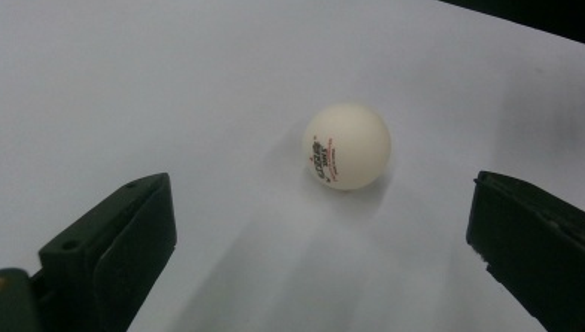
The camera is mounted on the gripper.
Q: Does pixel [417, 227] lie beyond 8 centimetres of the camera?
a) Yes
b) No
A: a
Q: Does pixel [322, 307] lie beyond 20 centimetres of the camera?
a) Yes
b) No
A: b
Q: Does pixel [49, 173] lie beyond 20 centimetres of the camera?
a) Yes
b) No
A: b
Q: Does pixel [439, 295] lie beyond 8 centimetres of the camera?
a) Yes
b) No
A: a
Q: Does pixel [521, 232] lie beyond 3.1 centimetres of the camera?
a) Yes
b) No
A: a
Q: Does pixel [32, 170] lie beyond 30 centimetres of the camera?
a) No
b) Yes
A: a
